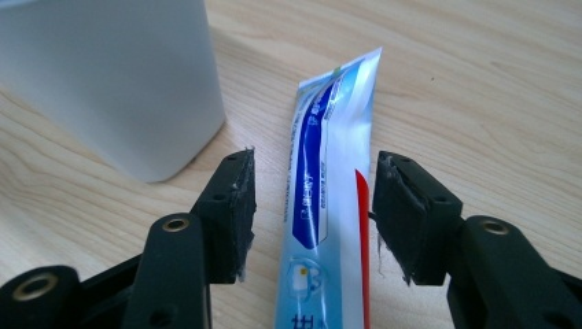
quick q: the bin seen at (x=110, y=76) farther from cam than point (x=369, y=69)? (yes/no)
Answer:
No
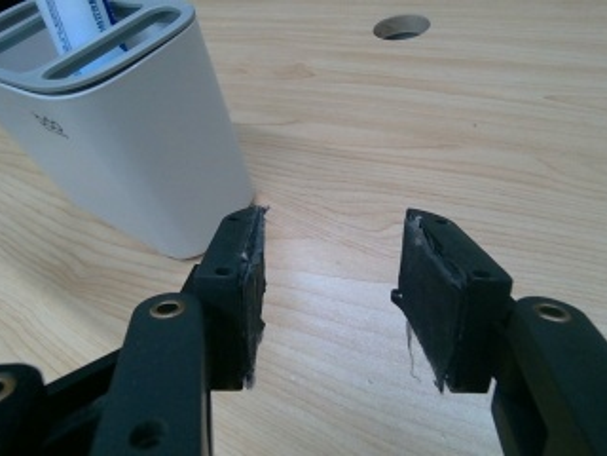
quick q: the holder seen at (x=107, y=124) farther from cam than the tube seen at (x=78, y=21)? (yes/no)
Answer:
No
